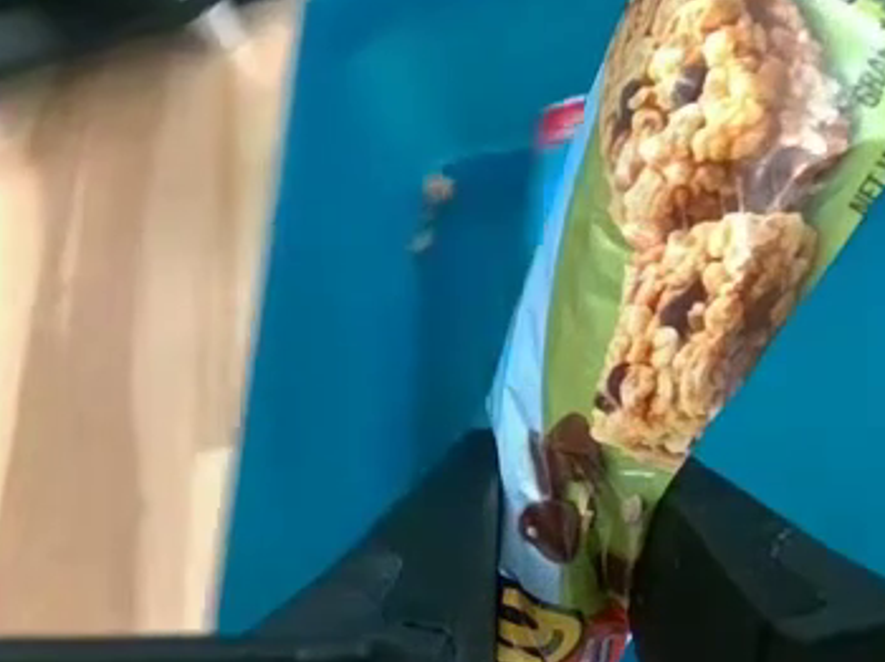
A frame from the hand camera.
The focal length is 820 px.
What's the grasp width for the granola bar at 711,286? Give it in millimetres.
Width-wise, the granola bar at 711,286 comes in at 15 millimetres.
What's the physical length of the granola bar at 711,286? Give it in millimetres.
The estimated length of the granola bar at 711,286 is 27 millimetres.
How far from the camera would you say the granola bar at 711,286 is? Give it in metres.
The distance between the lens and the granola bar at 711,286 is 0.077 metres.
